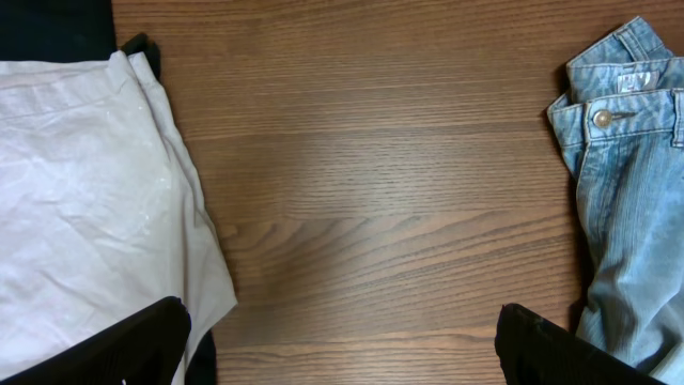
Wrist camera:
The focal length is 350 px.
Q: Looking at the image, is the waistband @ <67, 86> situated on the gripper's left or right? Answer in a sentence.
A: From the hand's current position, the waistband @ <67, 86> is to the left.
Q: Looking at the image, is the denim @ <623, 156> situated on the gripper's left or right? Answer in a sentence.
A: From the hand's current position, the denim @ <623, 156> is to the right.
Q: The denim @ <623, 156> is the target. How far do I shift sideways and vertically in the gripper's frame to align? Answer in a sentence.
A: The alignment correction needed for the denim @ <623, 156> in the gripper's own frame is 274 mm to the right and 43 mm down.
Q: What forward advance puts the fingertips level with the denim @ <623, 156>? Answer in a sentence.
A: Along the tool axis, the denim @ <623, 156> sits beyond the tool tip by 247 mm.
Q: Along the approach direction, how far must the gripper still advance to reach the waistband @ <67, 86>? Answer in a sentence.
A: In the gripper's forward direction, the gap from the tips to the waistband @ <67, 86> measures 258 mm.
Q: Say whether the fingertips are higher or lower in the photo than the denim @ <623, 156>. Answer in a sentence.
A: In the photo, the fingertips appear lower than the denim @ <623, 156>.
